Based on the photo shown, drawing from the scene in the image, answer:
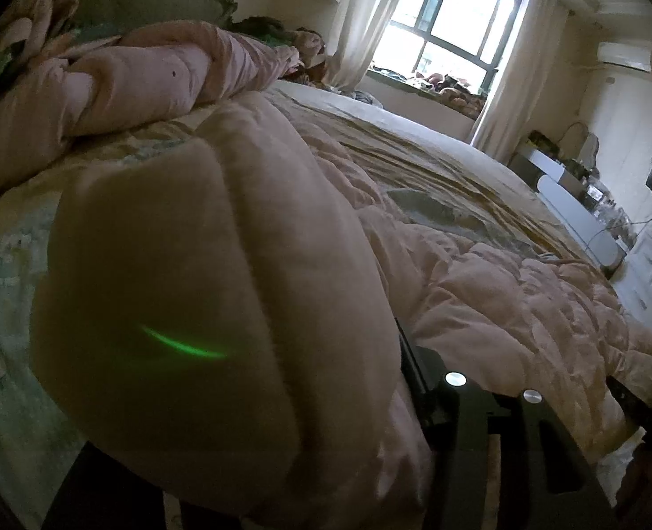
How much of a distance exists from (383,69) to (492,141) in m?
1.329

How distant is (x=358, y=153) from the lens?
621 millimetres

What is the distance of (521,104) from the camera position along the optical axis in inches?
72.04

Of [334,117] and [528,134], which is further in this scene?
[528,134]

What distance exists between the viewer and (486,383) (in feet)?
0.341

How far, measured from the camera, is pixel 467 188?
0.644 meters

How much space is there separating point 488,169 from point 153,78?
1.296 m

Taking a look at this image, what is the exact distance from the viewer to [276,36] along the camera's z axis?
52.95 inches

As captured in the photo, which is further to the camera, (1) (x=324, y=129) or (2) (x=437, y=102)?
(2) (x=437, y=102)

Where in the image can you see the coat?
[197,311]

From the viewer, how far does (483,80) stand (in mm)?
2334

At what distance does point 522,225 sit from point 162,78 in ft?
3.208

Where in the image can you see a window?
(455,27)

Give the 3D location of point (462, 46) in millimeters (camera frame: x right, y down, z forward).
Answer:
(1602, -2589, 2159)

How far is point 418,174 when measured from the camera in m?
0.628

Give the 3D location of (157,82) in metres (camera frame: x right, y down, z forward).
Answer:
(-0.392, -0.419, 0.436)

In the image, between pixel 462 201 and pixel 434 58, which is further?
pixel 434 58

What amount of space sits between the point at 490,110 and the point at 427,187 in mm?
2317

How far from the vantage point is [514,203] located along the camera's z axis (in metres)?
0.742

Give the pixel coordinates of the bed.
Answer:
[417,130]
